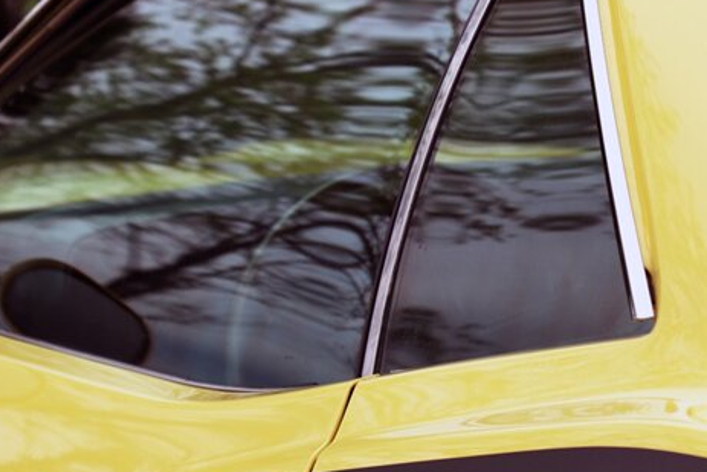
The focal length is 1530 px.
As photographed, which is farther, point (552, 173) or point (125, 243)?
point (125, 243)

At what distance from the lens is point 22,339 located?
2.08m

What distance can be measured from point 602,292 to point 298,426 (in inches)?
12.9

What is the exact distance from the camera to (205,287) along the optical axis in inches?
87.1

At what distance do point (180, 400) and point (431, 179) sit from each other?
1.24ft

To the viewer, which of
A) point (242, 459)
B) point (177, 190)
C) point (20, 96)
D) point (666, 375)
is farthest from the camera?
point (177, 190)

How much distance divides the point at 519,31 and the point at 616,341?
446mm

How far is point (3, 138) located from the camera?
2.37 meters

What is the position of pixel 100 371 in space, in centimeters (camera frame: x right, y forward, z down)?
(-32, 189, 17)

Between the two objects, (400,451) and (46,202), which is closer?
(400,451)

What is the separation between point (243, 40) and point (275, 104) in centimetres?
16

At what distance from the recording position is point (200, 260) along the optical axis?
2.32 meters

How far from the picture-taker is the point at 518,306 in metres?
1.60

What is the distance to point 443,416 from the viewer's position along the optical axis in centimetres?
140

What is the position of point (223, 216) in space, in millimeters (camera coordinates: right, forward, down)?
(-216, 2533, -33)

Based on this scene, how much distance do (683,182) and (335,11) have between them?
1389mm

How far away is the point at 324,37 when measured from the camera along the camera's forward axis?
9.01 feet

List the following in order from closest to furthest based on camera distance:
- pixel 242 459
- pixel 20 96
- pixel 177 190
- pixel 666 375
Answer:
pixel 666 375 < pixel 242 459 < pixel 20 96 < pixel 177 190

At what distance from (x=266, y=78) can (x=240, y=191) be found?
0.74 ft

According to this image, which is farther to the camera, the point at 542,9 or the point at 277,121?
the point at 277,121

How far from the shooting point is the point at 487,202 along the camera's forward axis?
173 cm

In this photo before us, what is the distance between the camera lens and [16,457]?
69.5 inches

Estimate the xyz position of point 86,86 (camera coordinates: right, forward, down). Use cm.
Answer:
(-43, 242, -24)
